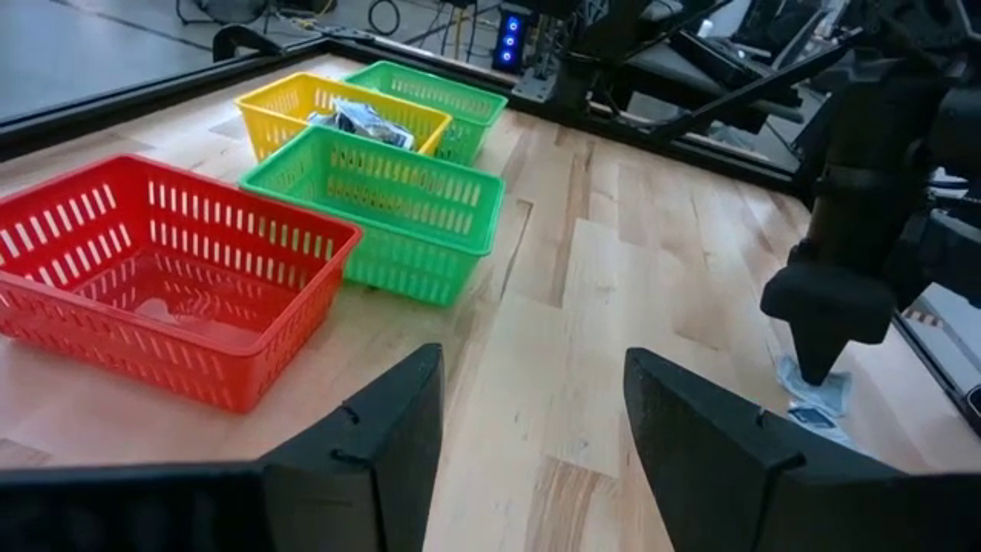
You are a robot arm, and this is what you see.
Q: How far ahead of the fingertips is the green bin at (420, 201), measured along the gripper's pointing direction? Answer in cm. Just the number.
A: 29.1
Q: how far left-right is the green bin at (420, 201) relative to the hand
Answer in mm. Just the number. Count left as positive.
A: 69
